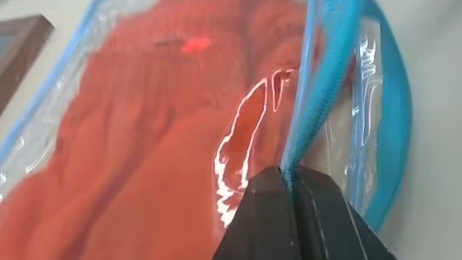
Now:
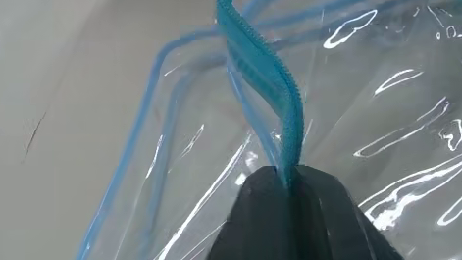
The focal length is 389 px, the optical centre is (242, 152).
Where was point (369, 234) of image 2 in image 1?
on the gripper
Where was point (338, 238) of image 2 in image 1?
on the gripper
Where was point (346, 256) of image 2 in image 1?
on the gripper
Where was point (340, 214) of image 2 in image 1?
on the gripper
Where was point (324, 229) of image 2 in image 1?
on the gripper
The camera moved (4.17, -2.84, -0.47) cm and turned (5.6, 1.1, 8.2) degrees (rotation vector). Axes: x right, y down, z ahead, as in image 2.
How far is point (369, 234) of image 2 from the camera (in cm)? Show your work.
In image 1: it moves with the camera, so can't triangulate
Estimated depth ≈ 6.7 cm
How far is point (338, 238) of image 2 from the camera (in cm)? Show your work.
In image 1: it moves with the camera, so can't triangulate
Estimated depth ≈ 6.6 cm
